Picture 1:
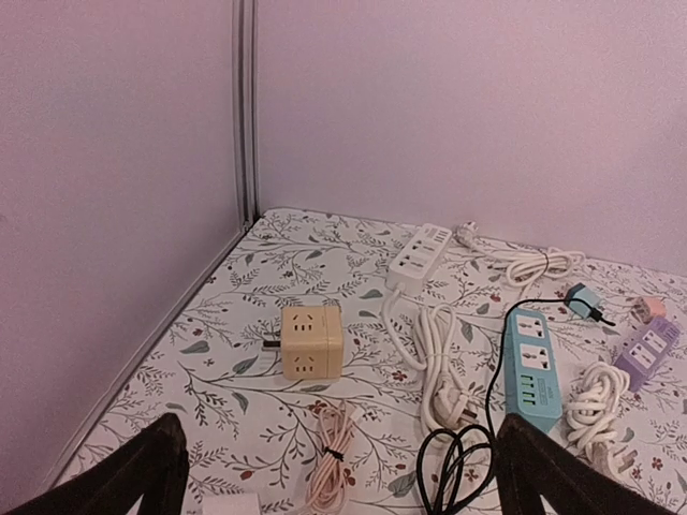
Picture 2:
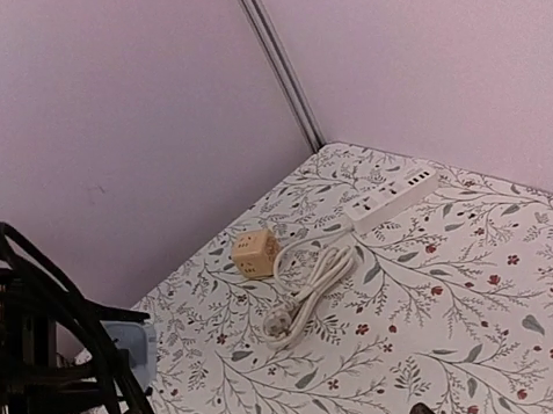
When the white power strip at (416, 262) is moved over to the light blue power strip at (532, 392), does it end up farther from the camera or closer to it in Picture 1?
closer
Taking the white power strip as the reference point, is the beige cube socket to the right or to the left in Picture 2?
left
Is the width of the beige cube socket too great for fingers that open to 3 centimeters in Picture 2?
yes
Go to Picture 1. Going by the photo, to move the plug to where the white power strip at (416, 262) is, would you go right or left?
right
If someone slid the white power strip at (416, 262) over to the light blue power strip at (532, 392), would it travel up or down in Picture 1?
down
